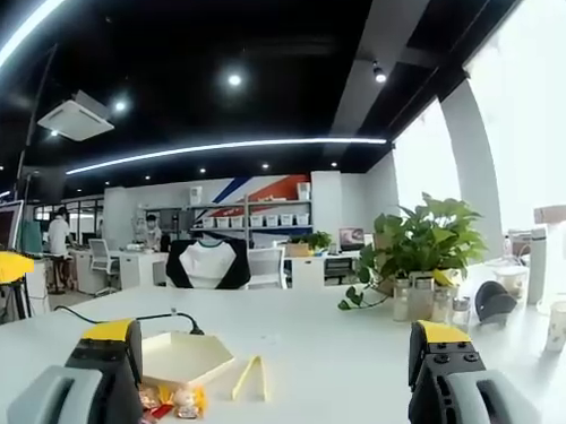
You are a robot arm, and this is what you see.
- Does the snacks @ x=170, y=399 appear deeper in the image than the potted plant @ x=420, y=243?
- No
- distance from camera to the container @ x=183, y=357? (in m)
- The container @ x=183, y=357 sits about 0.38 m away.
- depth of the white table @ x=346, y=399
(in m)
- Roughly 0.26 m from the viewpoint.
- i need the depth for pixel x=256, y=185
(in m)
- I'd estimate 5.45 m.
- What distance is pixel x=100, y=258 from the camera at? (in m)
- Close to 2.90 m.
- How far off is pixel x=291, y=250 from the snacks @ x=170, y=399? (in m)
- Straight line: 2.66 m.
- In this image, which is closer: pixel x=85, y=277 or pixel x=359, y=45?
- Looks like pixel x=359, y=45.
- farther from camera: pixel x=220, y=115 or pixel x=291, y=250?
- The farther one is pixel x=220, y=115.
